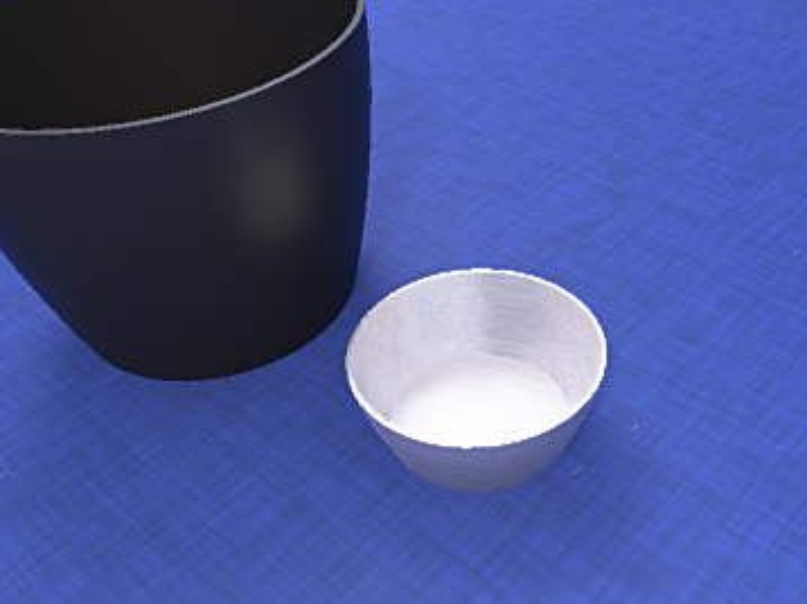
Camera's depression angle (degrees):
39
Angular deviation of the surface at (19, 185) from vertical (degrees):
4
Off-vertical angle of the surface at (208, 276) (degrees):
10
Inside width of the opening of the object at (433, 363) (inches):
3
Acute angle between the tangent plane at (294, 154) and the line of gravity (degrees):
5
